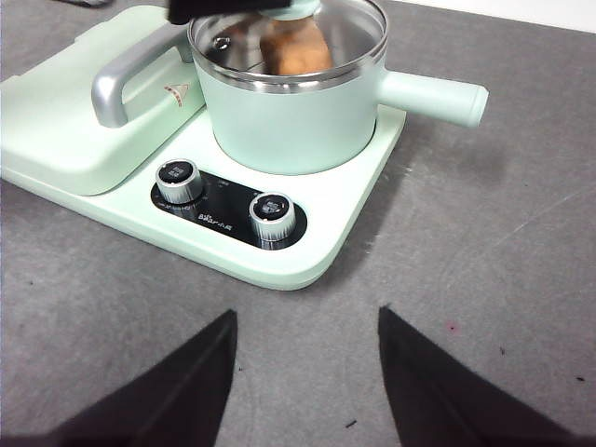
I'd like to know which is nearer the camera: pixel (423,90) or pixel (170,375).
Pixel (170,375)
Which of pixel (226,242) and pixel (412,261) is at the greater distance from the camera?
Pixel (412,261)
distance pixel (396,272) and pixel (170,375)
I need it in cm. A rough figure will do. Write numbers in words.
Twenty-nine centimetres
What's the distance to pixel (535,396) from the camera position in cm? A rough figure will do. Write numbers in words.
Twenty-nine centimetres
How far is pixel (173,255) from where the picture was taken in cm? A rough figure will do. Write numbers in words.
Thirty-seven centimetres
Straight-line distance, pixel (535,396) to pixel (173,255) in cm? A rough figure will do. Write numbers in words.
Thirty centimetres
